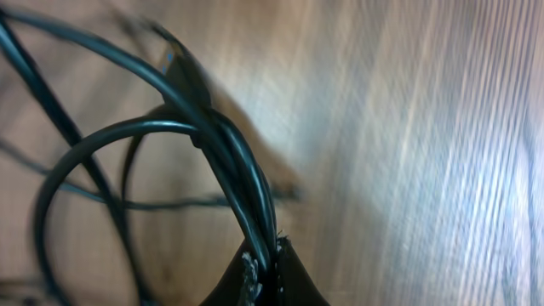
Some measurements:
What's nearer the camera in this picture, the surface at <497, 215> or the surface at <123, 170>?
Going with the surface at <497, 215>.
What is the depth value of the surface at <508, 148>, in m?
About 0.138 m from the camera.
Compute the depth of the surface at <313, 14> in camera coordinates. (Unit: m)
That's 0.152 m.
